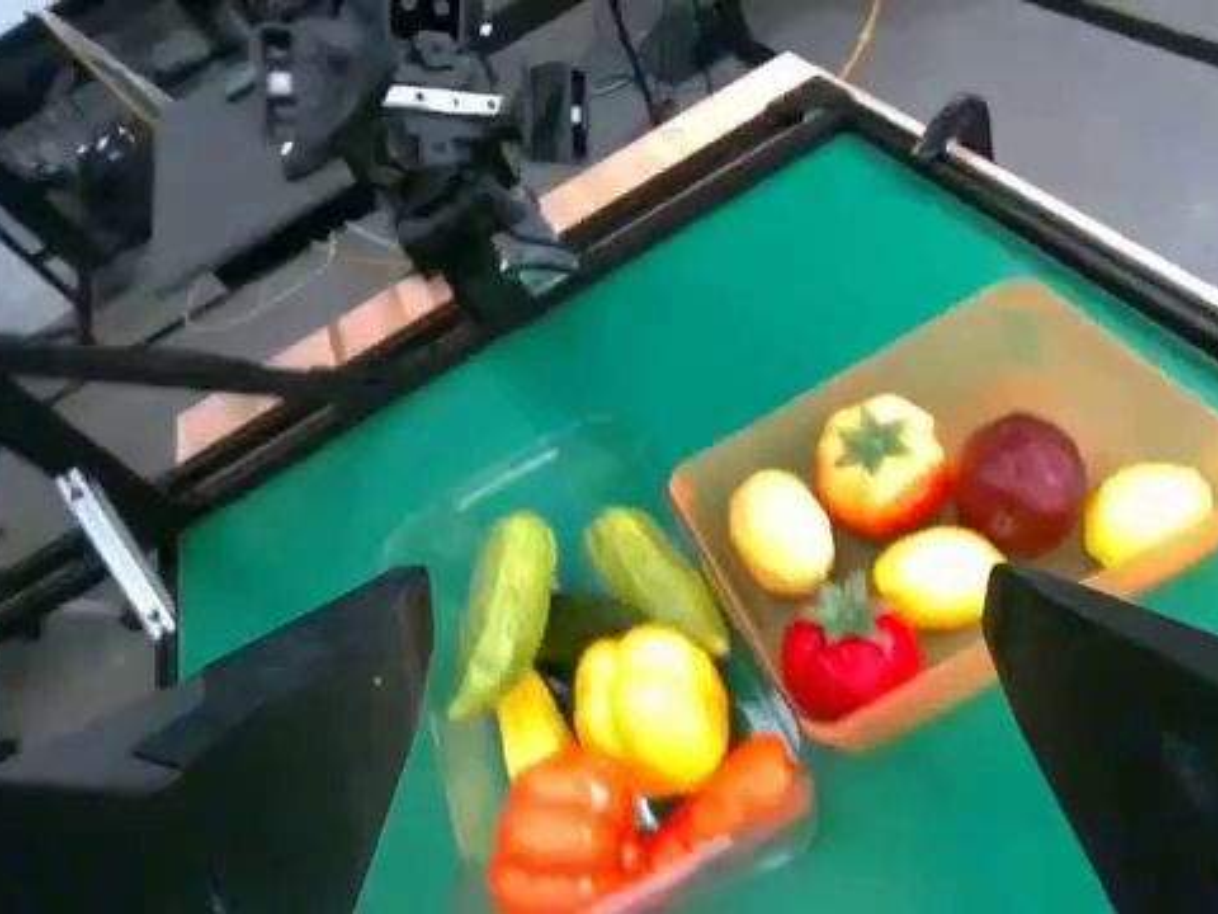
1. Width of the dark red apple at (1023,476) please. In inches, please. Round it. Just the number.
3
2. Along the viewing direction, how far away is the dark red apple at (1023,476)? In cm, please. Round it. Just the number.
42
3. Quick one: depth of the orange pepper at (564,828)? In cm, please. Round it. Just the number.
35
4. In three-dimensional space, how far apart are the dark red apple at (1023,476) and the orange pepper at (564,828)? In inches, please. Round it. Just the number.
11
